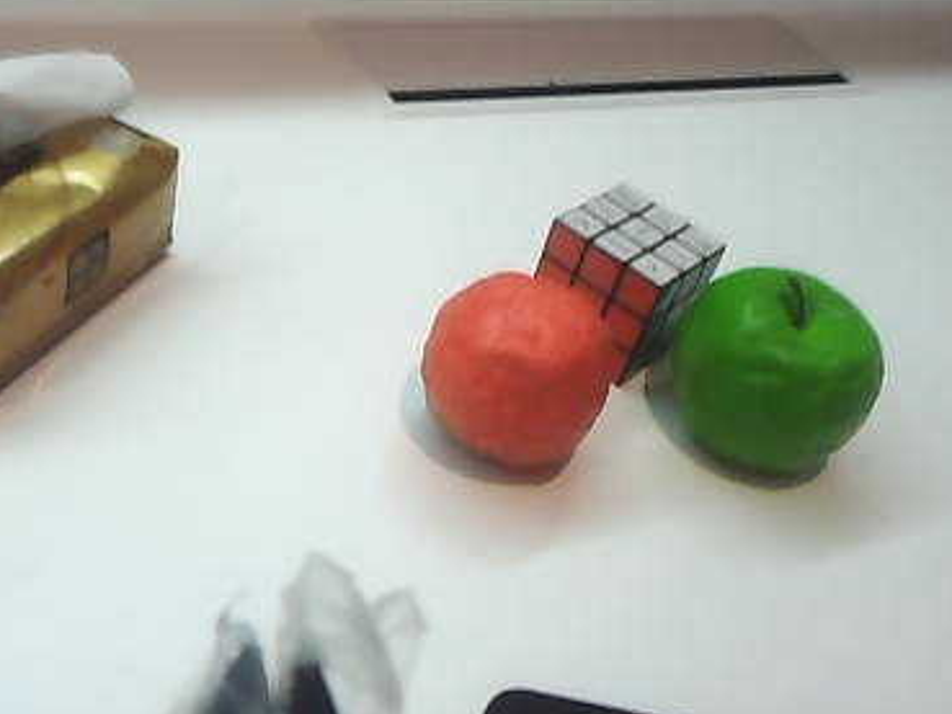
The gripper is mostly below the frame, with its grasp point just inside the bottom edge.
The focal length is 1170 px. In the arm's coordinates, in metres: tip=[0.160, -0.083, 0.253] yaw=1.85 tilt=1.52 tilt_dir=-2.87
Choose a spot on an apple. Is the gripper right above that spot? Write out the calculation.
Apple: pixel (780, 367)
Spot straight below the gripper: below the picture
Offset right in the picture ≈ 0.187 m
Offset up in the picture ≈ 0.293 m
Picture right, in the arm's axes = (cos(yaw), sin(yaw)) = (cos(1.85), sin(1.85)) = (-0.276, 0.961)
Picture up, in the arm's axes = (-sin(yaw), cos(yaw)) = (-0.961, -0.276)
Move = offset right × picture right + offset up × picture up = 0.187 × (-0.276, 0.961) + 0.293 × (-0.961, -0.276) = (-0.333, 0.099) m
Target = tip + move = (0.160, -0.083) + (-0.333, 0.099) = (-0.173, 0.016) m
Distance to move = √((-0.333)² + 0.099²) = 0.347 m
Lined up (within 0.02 m)? 0.347 ≥ 0.02, so no
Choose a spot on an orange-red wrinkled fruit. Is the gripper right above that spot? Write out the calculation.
Orange-red wrinkled fruit: pixel (522, 362)
Spot straight below the gripper: below the picture
Offset right in the picture ≈ 0.084 m
Offset up in the picture ≈ 0.270 m
Picture right, in the arm's axes = (cos(yaw), sin(yaw)) = (cos(1.85), sin(1.85)) = (-0.276, 0.961)
Picture up, in the arm's axes = (-sin(yaw), cos(yaw)) = (-0.961, -0.276)
Move = offset right × picture right + offset up × picture up = 0.084 × (-0.276, 0.961) + 0.270 × (-0.961, -0.276) = (-0.283, 0.006) m
Target = tip + move = (0.160, -0.083) + (-0.283, 0.006) = (-0.123, -0.077) m
Distance to move = √((-0.283)² + 0.006²) = 0.283 m
Lined up (within 0.02 m)? 0.283 ≥ 0.02, so no
